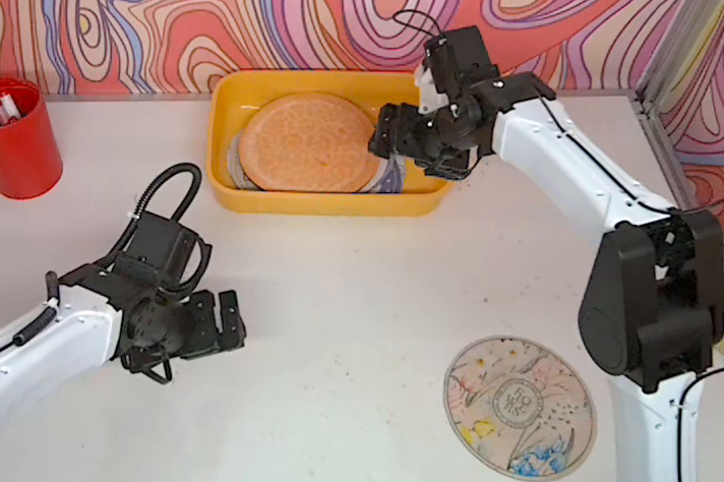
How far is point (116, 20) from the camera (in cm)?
115.9
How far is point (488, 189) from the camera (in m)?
1.119
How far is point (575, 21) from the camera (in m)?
1.160
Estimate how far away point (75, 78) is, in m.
1.234
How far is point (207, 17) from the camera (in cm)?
115.6
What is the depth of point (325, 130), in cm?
114.2
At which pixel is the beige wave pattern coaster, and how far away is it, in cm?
(516, 406), 89.8 cm
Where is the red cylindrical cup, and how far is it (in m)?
(11, 122), 1.020 m
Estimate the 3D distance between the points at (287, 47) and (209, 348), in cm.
57.1
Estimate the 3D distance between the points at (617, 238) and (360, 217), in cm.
52.6
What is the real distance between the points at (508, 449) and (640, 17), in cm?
70.3
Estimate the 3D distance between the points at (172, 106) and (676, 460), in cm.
88.7
